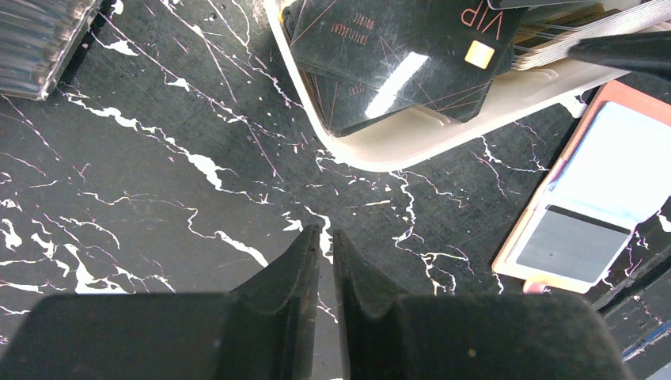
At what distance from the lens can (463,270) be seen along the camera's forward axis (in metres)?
0.280

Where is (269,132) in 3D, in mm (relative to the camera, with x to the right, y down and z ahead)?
(-38, -38, 215)

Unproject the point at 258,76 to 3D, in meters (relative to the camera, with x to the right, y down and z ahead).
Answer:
(-0.042, -0.069, 0.201)

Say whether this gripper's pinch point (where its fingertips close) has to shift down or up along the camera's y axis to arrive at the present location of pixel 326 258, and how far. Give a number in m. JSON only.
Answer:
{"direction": "down", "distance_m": 0.031}

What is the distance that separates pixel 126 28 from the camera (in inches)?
7.18

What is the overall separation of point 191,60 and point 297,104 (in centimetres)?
6.4

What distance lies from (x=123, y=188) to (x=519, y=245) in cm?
28.8

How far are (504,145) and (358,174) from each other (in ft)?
0.344

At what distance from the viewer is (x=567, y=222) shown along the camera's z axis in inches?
10.33

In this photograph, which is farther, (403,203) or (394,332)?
(403,203)

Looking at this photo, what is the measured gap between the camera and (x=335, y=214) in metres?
0.245

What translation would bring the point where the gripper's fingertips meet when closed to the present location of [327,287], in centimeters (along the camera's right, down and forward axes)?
(0.1, 5.7, 12.1)

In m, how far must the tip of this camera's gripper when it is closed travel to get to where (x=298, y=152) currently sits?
0.087

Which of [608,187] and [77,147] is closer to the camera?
[77,147]

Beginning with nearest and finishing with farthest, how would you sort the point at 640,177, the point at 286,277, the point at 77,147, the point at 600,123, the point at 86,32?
the point at 286,277
the point at 86,32
the point at 77,147
the point at 600,123
the point at 640,177

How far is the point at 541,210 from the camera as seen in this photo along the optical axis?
25.6 centimetres

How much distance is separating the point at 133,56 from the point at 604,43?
0.712ft

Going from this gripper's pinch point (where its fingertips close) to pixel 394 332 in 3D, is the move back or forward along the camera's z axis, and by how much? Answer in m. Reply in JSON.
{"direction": "back", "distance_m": 0.109}

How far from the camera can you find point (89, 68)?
0.616ft

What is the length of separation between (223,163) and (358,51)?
0.398 ft

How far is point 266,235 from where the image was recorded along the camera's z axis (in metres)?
0.245

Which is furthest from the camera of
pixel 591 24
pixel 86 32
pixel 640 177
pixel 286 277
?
pixel 640 177

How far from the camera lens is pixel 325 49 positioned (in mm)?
134

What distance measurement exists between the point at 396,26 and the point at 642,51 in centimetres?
7.9

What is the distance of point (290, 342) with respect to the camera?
0.065 metres

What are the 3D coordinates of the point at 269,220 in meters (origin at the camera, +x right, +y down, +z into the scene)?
(-0.042, 0.019, 0.240)

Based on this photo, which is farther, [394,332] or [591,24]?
[591,24]
